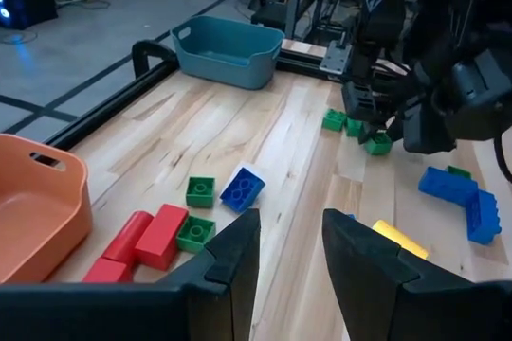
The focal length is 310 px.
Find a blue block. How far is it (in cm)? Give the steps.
Pixel: (241, 193)
Edge pixels: (230, 208), (254, 175)
Size in pixels = √((254 - 230)² + (208 - 175)²) = 41 px
True size ≈ 5.0 cm
Depth = focal length × true size / size in pixels = 310 × 5.0 / 41 = 37.8 cm
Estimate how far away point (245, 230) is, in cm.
8.8
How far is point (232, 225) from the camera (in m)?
0.091
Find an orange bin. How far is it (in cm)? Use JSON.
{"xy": [24, 214], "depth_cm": 33.9}
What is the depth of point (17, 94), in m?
2.102
